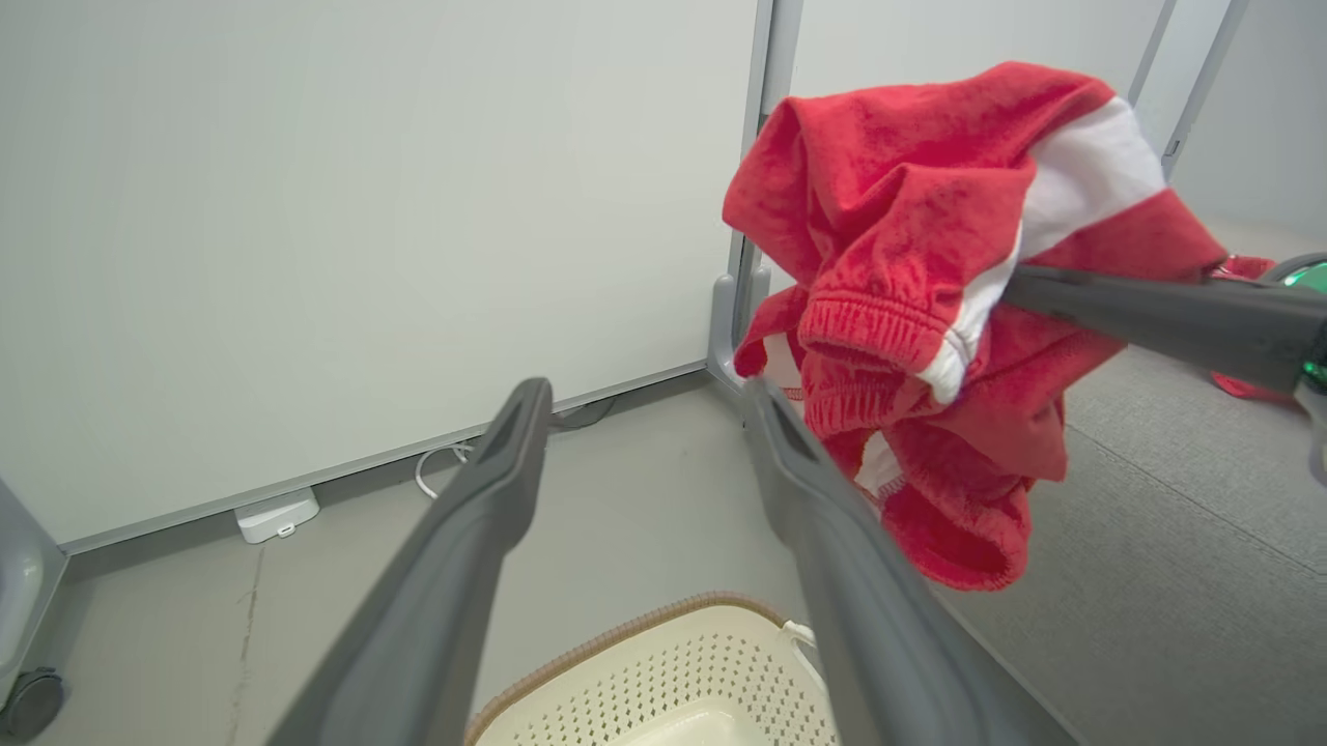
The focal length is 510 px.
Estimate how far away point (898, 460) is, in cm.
18.7
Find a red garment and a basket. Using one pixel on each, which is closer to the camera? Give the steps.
Red garment: pixel (914, 184), depth ≈ 13.2 cm
Basket: pixel (698, 677), depth ≈ 48.5 cm
Compare the depths: 13.2 < 48.5
Closer to the camera: red garment
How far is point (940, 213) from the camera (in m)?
0.130
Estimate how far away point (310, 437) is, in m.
0.640
